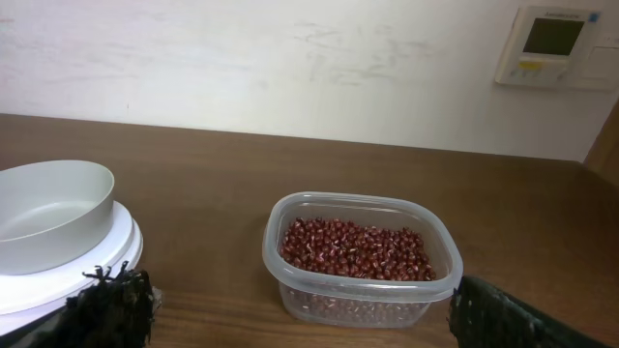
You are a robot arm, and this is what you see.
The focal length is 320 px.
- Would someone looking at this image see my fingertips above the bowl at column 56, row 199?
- No.
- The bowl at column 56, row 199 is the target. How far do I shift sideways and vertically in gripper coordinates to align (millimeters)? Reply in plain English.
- The in-plane displacement from the gripper axis to the bowl at column 56, row 199 amounts to 255 mm left and 84 mm down.
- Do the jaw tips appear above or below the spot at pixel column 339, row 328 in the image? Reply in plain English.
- The jaw tips appear above the spot at pixel column 339, row 328 in the image.
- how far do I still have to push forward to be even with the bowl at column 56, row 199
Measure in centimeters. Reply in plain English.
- Depth-wise, along the approach, the bowl at column 56, row 199 lies in front of the fingers by 20.2 cm.
